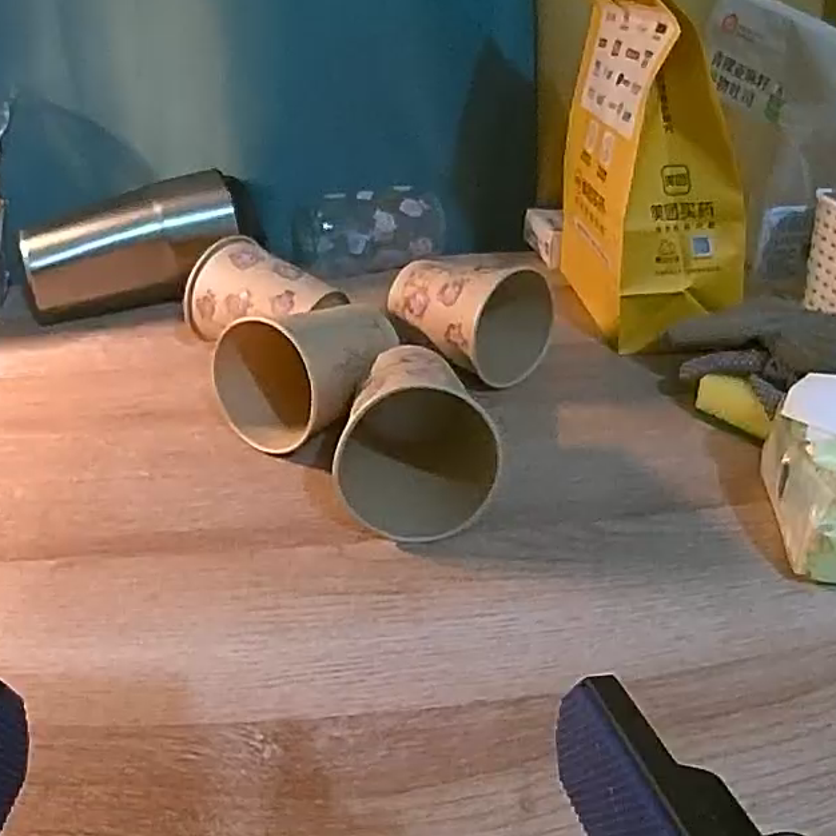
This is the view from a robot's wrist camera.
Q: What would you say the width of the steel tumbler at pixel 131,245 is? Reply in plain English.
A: Just about 3.2 inches.
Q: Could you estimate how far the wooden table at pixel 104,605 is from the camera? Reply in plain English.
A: 13.3 inches from the camera.
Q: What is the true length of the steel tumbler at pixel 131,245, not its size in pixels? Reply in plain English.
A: Around 6.5 inches, longest side.
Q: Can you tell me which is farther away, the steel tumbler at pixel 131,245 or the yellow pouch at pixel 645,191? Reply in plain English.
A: The steel tumbler is more distant.
